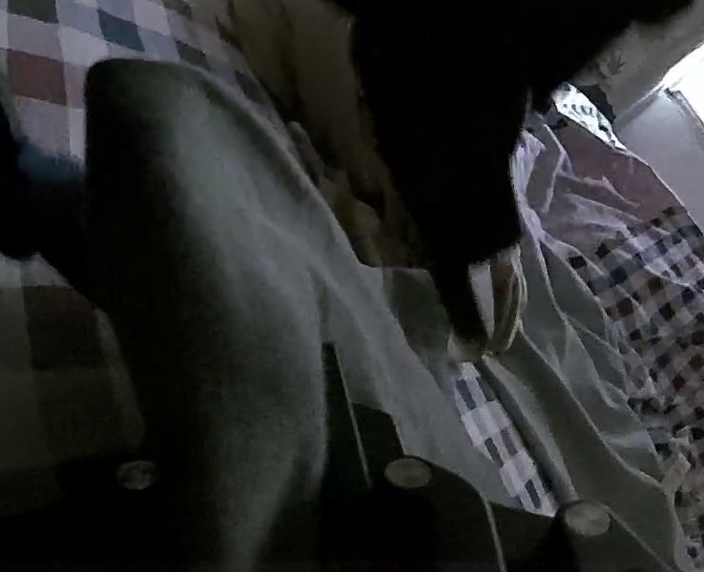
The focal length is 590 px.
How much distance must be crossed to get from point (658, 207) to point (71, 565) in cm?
105.1

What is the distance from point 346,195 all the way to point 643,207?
766 millimetres

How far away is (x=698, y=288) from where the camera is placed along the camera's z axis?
0.862 m

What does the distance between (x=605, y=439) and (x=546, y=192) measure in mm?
408

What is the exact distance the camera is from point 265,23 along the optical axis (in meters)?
0.344

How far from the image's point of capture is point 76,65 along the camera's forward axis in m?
0.203

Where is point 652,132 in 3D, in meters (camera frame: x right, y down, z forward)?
(0.758, -0.350, 1.298)

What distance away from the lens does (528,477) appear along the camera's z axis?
1.502ft

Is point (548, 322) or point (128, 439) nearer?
point (128, 439)

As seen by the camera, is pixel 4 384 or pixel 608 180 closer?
pixel 4 384

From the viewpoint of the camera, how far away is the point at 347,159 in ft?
1.152

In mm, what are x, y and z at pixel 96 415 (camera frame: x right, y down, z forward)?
(-67, 36, 145)

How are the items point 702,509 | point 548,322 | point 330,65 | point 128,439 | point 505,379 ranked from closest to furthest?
point 128,439, point 330,65, point 505,379, point 548,322, point 702,509

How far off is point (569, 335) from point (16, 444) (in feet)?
1.945

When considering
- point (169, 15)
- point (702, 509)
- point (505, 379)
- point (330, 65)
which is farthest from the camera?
point (702, 509)

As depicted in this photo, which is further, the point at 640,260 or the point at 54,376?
the point at 640,260

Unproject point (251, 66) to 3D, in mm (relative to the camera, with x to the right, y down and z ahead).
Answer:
(-61, -137, 347)

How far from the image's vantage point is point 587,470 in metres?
0.539

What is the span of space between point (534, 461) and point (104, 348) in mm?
429

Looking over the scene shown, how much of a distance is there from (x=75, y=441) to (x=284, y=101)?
272 millimetres

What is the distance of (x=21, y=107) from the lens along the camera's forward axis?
171 millimetres

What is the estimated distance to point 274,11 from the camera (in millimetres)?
343

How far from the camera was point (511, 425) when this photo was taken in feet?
1.599
